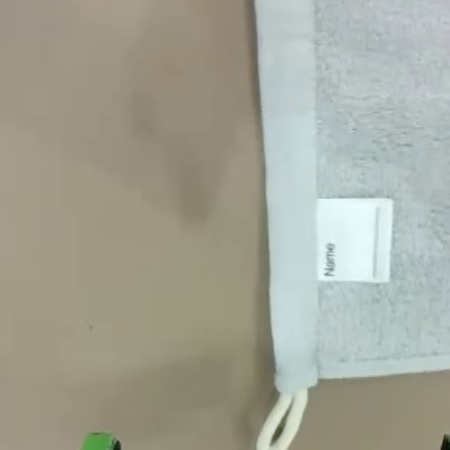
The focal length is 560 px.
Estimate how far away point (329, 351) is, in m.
0.215
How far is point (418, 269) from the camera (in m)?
0.204
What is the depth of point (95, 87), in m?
0.169
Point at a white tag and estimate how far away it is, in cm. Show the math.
Position in the image: (351, 225)
Edges: (354, 199), (354, 281)
Apparent size = 281 - 199 = 82 px
Physical size ~ 3.0 cm
Distance = focal length * physical size / apparent size = 560 * 3.0 / 82 = 20.5 cm
